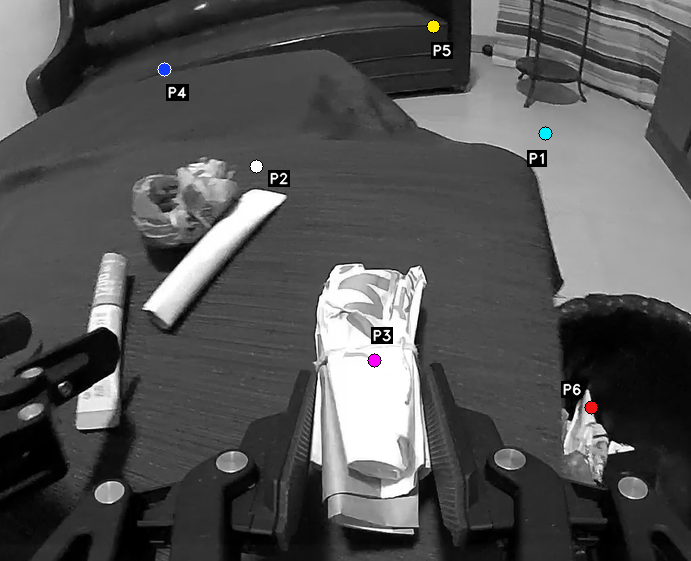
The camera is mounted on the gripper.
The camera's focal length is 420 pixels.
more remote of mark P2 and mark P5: mark P5
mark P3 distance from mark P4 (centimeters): 165
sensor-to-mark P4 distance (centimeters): 134
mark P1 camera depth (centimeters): 135
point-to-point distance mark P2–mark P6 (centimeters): 34
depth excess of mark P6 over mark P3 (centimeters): 20
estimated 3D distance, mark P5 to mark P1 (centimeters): 60
